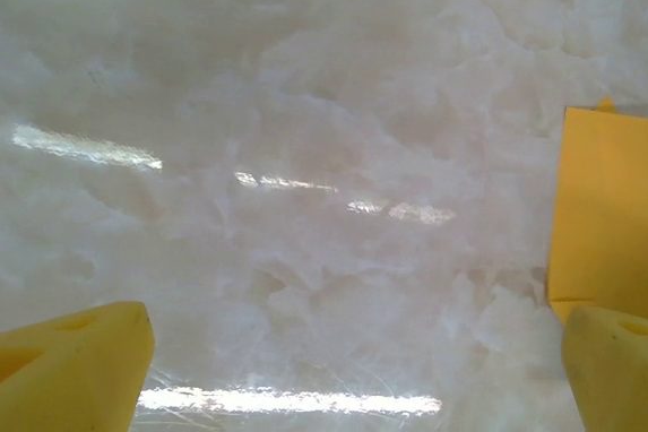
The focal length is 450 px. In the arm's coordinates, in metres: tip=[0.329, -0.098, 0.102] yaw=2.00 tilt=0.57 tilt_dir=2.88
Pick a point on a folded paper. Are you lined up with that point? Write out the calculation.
Folded paper: pixel (628, 217)
Where the gripper would land: (273, 244)
Error right in the picture ≈ 0.188 m
Error up in the picture ≈ 0.003 m
Picture right, in the arm's axes = (cos(yaw), sin(yaw)) = (cos(2.00), sin(2.00)) = (-0.416, 0.909)
Picture up, in the arm's axes = (-sin(yaw), cos(yaw)) = (-0.909, -0.416)
Move = error right * picture right + error up * picture up = 0.188 * (-0.416, 0.909) + 0.003 * (-0.909, -0.416) = (-0.081, 0.170) m
Target = tip + move = (0.329, -0.098) + (-0.081, 0.170) = (0.248, 0.072) m
Distance to move = sqrt((-0.081)^2 + 0.170^2) = 0.188 m
Lined up (within 0.02 m)? 0.188 >= 0.02, so no
